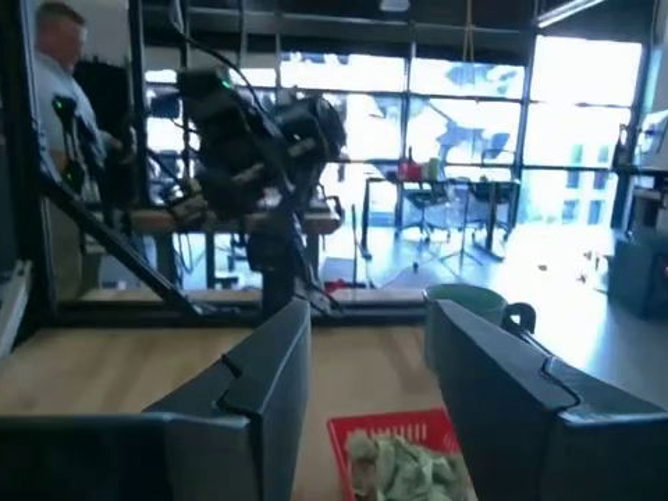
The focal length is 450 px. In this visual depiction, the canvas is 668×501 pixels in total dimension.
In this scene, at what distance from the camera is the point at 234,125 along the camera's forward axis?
1.550 ft

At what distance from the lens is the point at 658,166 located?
3.613 m

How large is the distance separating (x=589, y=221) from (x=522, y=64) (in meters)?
1.701

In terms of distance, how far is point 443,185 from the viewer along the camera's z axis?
442.8 centimetres

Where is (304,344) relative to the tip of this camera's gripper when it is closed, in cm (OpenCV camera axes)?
(-1.8, 0.2, -1.4)

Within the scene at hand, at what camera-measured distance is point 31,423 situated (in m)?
0.037

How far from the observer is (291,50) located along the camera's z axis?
430.9cm

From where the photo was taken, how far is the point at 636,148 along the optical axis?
3718 millimetres

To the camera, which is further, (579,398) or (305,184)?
(305,184)

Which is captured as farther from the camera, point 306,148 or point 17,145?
point 17,145

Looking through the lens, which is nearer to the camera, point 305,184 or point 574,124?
point 305,184

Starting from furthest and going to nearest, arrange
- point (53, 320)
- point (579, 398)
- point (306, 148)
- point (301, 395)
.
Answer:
point (53, 320)
point (306, 148)
point (301, 395)
point (579, 398)

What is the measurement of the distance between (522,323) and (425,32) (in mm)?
4217

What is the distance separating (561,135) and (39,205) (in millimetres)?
4765

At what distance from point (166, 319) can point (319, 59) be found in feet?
13.465

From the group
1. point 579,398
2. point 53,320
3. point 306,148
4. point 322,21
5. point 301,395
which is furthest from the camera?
point 322,21

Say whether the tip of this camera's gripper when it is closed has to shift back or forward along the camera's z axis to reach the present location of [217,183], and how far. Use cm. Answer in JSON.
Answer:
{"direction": "forward", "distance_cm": 34.8}

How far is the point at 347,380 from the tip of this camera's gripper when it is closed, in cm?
48.7

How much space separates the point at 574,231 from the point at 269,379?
200.21 inches

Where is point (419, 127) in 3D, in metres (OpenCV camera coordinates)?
(0.843, -1.213, 4.452)

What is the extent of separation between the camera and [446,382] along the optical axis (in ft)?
0.315

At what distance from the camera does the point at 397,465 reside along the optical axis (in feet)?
1.188

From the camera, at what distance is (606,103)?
14.317ft

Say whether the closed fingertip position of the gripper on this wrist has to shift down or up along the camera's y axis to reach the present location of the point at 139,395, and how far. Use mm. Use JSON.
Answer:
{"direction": "down", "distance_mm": 149}

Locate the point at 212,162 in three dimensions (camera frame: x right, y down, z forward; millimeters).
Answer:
(-127, -92, 474)

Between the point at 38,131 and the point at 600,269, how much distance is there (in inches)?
166.73

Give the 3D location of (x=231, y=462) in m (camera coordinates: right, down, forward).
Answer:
(-0.012, 0.025, 0.053)
